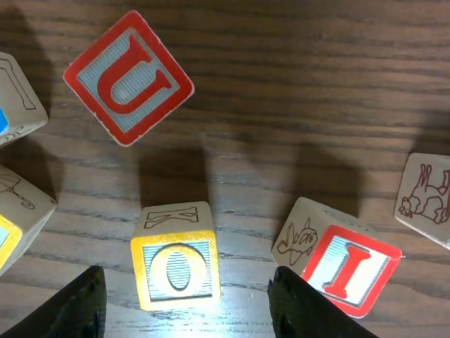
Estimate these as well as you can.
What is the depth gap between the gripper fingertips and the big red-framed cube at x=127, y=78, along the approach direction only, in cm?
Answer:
2.7
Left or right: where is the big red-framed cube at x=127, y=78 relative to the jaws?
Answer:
left
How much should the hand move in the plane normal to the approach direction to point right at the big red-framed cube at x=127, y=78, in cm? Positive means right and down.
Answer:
-1.7, -5.6
